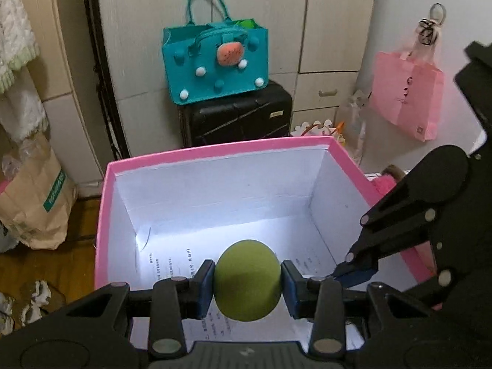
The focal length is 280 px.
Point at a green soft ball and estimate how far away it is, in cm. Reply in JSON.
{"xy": [247, 276], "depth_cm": 13.6}
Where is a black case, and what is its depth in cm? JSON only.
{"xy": [257, 114], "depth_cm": 81.6}
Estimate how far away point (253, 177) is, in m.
0.26
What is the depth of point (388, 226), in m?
0.16
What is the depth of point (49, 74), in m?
0.72
